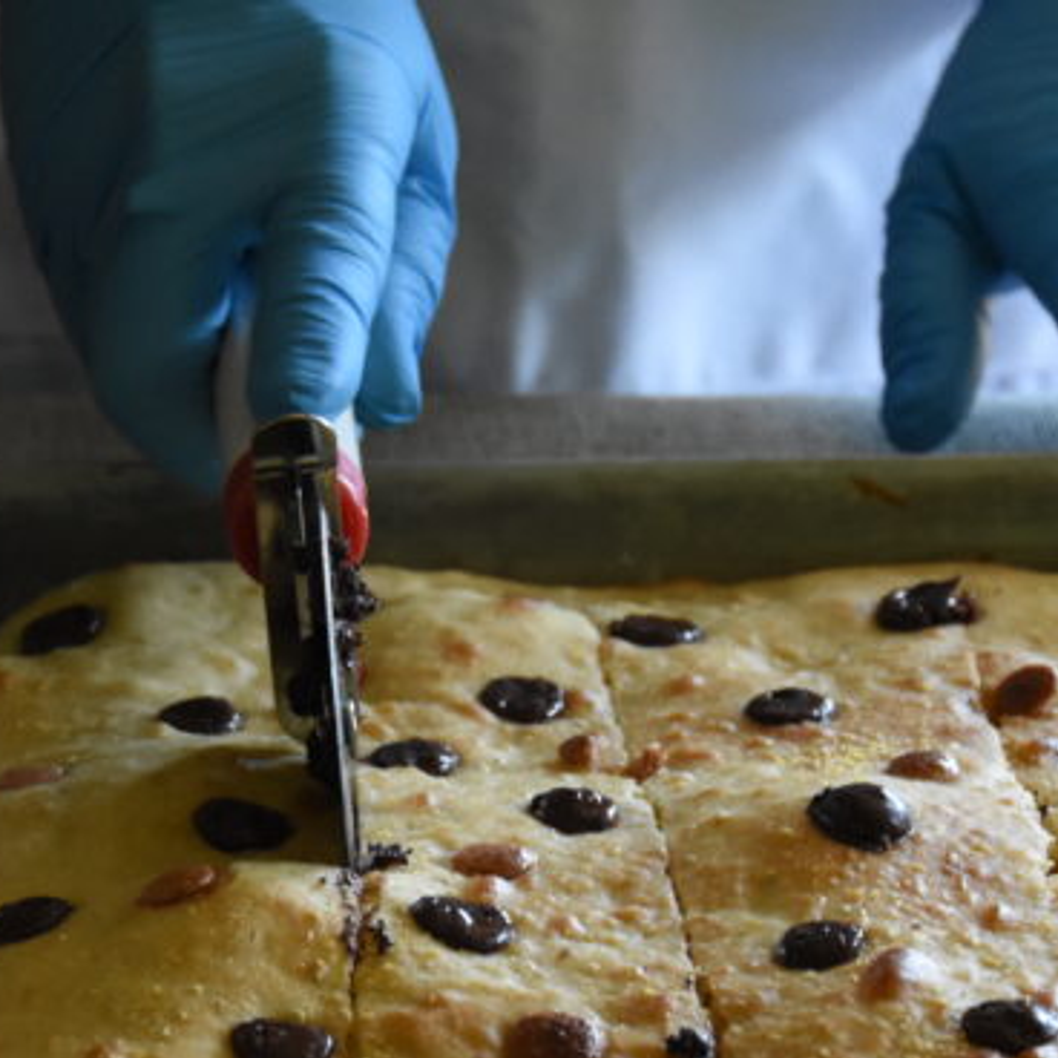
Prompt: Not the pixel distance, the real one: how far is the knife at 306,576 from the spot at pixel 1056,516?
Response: 27.0 centimeters

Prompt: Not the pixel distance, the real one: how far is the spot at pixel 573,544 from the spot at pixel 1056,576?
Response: 13.6 centimeters

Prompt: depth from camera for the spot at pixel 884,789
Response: 117.7 centimeters

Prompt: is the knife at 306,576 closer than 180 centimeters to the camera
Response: yes

